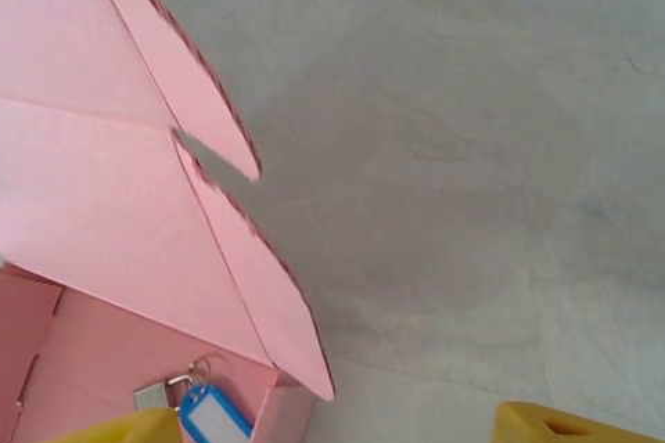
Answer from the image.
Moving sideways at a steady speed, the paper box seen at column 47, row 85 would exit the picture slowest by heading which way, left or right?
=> Right
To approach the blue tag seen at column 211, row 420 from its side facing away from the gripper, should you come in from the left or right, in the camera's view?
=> Left
